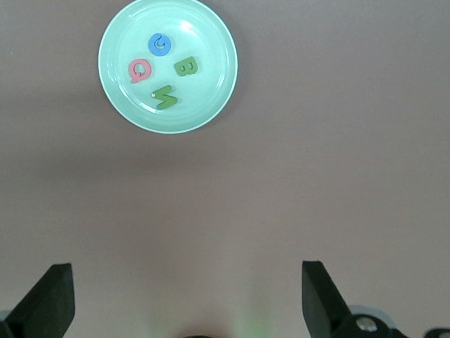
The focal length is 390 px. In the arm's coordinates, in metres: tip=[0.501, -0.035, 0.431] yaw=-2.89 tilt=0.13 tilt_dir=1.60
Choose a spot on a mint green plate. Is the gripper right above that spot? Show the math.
Mint green plate: at (167, 58)
Where the gripper would land: (210, 100)
Error right in the picture ≈ -0.063 m
Error up in the picture ≈ 0.062 m
Picture right, in the arm's axes = (cos(yaw), sin(yaw)) = (cos(-2.89), sin(-2.89)) = (-0.969, -0.249)
Picture up, in the arm's axes = (-sin(yaw), cos(yaw)) = (0.249, -0.969)
Move = error right · picture right + error up · picture up = -0.063 · (-0.969, -0.249) + 0.062 · (0.249, -0.969) = (0.076, -0.044) m
Target = tip + move = (0.501, -0.035) + (0.076, -0.044) = (0.577, -0.079) m
Distance to move = √(0.076² + (-0.044)²) = 0.088 m
Lined up (within 0.02 m)? 0.088 ≥ 0.02, so no
